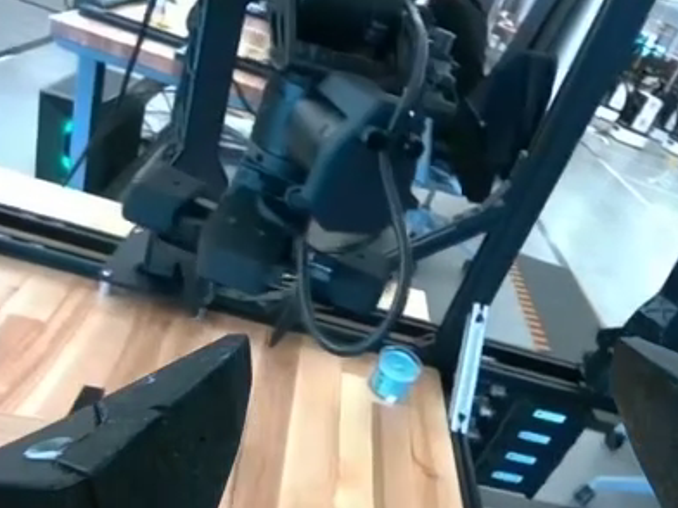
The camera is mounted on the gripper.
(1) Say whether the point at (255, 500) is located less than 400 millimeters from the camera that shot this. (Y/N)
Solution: N
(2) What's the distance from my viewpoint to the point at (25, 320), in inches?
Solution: 22.9 inches
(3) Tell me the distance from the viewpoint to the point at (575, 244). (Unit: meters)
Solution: 3.598 meters
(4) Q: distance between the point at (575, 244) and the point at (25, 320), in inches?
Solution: 140.0 inches
